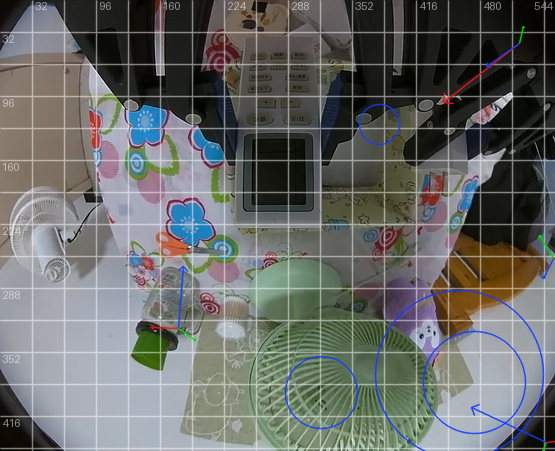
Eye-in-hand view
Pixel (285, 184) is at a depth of 4.1in.
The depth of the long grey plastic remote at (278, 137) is 4.0in.
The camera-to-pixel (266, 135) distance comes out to 4.0in.
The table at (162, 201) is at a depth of 11.5in.
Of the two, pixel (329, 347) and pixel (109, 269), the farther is pixel (109, 269).
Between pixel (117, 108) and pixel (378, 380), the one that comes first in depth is pixel (378, 380).
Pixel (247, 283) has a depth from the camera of 14.6in.
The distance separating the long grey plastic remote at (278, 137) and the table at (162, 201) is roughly 10.2in.
